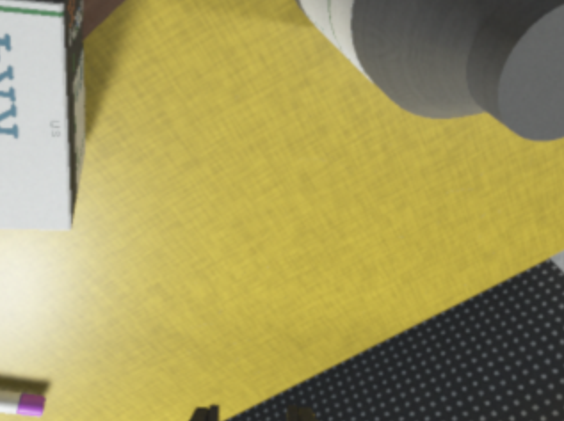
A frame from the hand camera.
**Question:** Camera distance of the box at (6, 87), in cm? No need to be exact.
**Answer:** 16 centimetres.

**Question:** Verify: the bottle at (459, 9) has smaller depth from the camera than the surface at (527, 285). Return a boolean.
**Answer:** True

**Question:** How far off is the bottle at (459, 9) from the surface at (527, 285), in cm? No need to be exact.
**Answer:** 41 centimetres.

